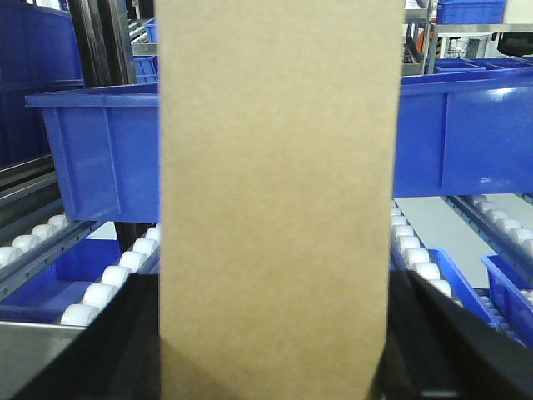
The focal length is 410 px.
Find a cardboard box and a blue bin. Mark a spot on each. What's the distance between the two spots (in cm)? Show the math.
Cardboard box: pixel (271, 167), depth ≈ 8.0 cm
Blue bin: pixel (100, 151), depth ≈ 53.7 cm
Difference in the image plane ≈ 22.0 cm
Depth difference = 53.7 - 8.0 = 45.7 cm
Straight-line distance = √(difference in the image plane² + depth difference²) = √(22.0² + 45.7²) = 50.7 cm
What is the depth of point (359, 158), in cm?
8.0
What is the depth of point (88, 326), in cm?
8.5
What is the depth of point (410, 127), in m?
0.609
